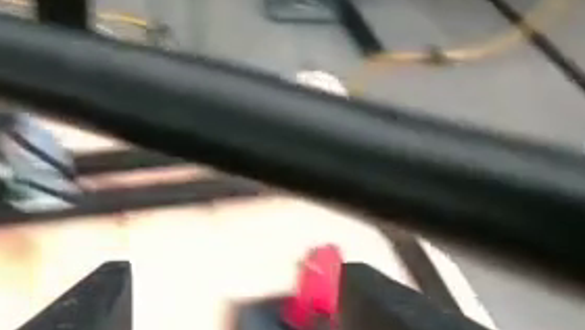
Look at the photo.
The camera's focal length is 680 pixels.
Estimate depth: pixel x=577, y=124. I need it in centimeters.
227.8 centimeters
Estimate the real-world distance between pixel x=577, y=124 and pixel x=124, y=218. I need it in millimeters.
1971 millimeters
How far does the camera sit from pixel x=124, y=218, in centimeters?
60.4 centimeters
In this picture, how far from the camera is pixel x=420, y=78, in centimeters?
236.1 centimeters
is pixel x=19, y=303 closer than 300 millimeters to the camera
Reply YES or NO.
NO
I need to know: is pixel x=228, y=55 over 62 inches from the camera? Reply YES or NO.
YES
